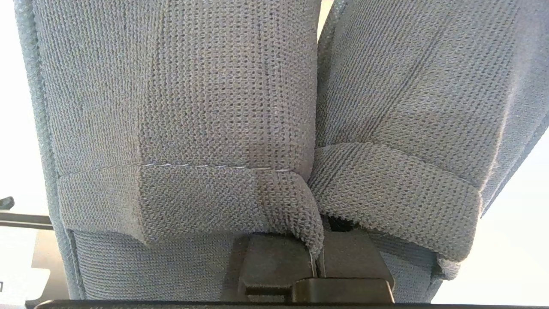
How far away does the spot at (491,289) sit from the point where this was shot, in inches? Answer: 23.5 inches.
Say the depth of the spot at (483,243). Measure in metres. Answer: 0.603 metres.
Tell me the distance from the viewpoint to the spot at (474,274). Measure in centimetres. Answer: 59.8 centimetres.
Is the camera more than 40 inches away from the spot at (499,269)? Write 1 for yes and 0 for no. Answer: 0
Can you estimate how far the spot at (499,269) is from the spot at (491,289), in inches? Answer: 1.9 inches.
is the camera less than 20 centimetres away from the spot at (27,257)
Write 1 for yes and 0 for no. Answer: 0
